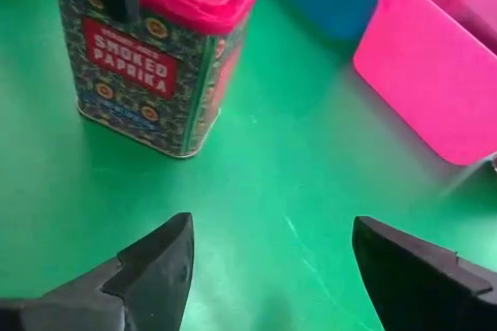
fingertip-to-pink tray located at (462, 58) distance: 6.0 inches.
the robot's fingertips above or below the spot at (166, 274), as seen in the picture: Above.
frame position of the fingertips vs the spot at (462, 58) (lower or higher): Lower.
